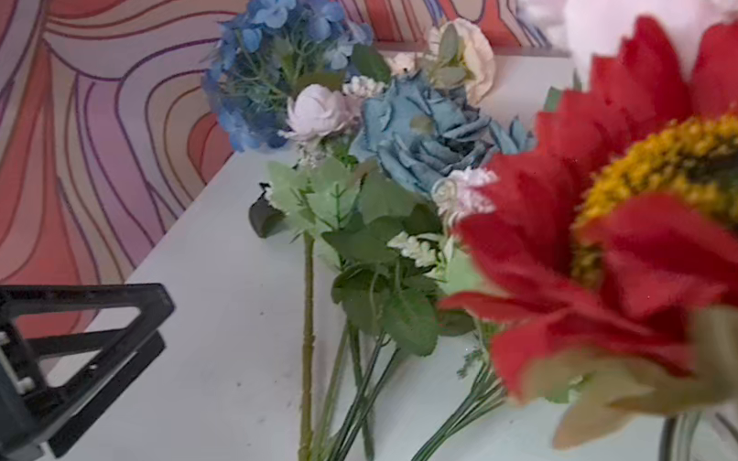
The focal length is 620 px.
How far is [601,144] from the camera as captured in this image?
4.24 inches

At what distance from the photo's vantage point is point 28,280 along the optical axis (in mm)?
729

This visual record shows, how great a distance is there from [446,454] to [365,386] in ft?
0.249

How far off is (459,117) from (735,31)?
31.5 cm

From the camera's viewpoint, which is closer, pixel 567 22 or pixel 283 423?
pixel 567 22

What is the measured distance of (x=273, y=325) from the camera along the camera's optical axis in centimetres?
57.1

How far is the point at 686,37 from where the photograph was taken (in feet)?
0.369

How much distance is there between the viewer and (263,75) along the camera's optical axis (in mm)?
708

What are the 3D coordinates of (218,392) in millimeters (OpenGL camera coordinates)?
(-118, -130, -549)

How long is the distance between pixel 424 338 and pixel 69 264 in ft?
1.631

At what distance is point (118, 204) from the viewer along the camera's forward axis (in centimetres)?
78.0

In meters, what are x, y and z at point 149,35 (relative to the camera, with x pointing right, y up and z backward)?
(-0.227, 0.197, -0.782)

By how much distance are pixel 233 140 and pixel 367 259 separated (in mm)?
352

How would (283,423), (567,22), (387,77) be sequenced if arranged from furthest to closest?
1. (387,77)
2. (283,423)
3. (567,22)

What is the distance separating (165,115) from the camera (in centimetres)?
80.5

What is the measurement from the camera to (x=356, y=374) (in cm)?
47.3

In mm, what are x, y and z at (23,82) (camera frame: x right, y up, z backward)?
(-316, 128, -705)

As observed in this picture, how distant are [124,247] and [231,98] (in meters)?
0.216

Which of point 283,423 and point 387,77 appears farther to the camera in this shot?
point 387,77

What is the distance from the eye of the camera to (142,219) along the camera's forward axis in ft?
2.624

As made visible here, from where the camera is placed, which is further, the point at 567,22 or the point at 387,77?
the point at 387,77

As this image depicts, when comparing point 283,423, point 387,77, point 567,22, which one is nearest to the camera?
point 567,22

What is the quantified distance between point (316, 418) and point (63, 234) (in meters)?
0.398
